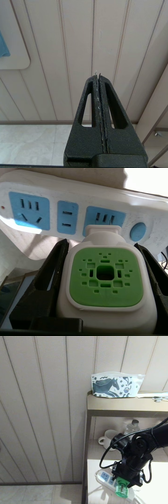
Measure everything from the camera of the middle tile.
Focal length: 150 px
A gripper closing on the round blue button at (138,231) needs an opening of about 0.8 inches.
